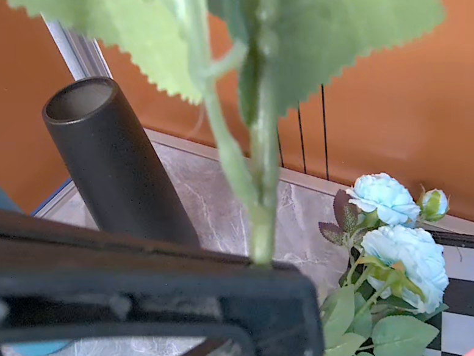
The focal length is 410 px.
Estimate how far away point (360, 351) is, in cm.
33.3
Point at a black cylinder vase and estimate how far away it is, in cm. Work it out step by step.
Location: (121, 179)
Edges: (80, 193), (156, 154)
Apparent size = √((156 − 80)² + (193 − 154)²) = 85 px
True size ≈ 7.7 cm
Depth = focal length × true size / apparent size = 410 × 7.7 / 85 = 37.1 cm
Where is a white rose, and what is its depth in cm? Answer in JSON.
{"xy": [405, 245], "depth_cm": 32.9}
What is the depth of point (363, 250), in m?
0.371
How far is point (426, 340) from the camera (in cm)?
31.9
